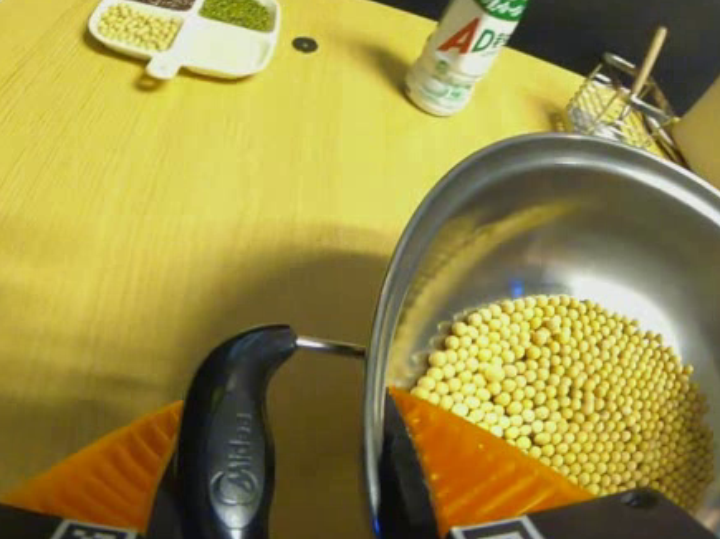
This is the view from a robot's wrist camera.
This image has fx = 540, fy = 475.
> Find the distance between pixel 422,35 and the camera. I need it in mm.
approximately 566 millimeters
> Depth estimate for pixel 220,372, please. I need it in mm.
approximately 121 millimeters
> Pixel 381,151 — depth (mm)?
approximately 410 millimeters
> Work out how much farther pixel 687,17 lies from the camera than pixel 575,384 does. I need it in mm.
approximately 446 millimeters
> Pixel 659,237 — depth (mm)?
approximately 252 millimeters
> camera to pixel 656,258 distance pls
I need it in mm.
approximately 260 millimeters
